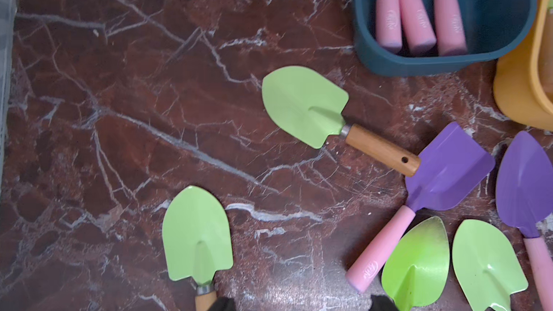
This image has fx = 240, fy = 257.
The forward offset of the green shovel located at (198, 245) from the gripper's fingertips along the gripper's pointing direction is 15.2 centimeters.
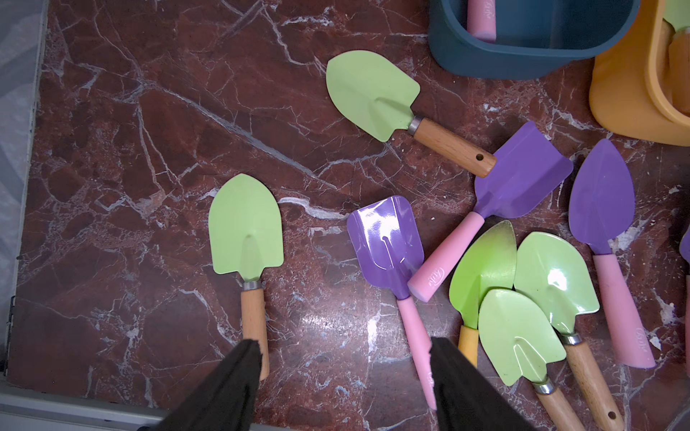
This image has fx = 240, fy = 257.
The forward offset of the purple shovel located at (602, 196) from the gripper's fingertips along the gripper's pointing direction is 17.7 centimeters.
